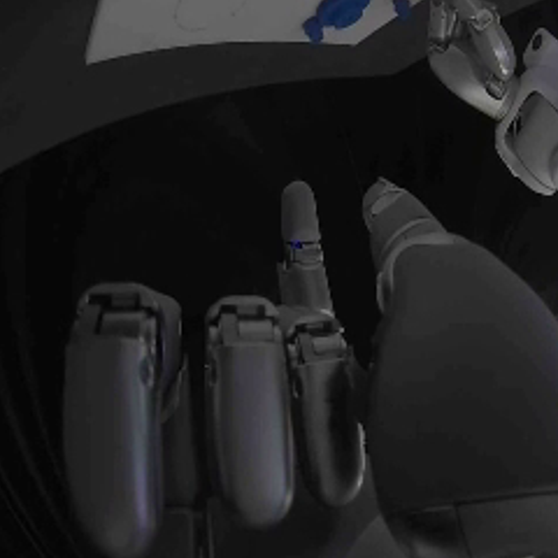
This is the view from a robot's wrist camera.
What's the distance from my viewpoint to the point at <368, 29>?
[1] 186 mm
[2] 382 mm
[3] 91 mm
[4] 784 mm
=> [2]
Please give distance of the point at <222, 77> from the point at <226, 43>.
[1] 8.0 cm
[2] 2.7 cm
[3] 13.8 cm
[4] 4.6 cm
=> [1]
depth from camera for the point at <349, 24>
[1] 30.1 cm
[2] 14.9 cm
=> [1]
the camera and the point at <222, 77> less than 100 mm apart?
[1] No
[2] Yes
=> [1]
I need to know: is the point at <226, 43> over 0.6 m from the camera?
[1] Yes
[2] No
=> [2]
